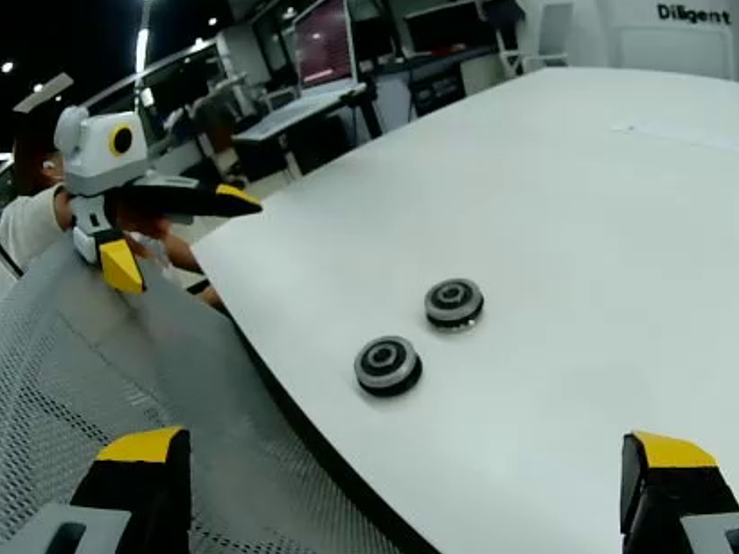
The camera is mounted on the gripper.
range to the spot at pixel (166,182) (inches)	11.7
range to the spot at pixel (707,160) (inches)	11.2
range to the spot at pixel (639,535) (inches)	2.0
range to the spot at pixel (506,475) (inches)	6.5
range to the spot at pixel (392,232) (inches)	14.5
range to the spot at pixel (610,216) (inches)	11.0
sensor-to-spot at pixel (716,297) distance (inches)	7.1
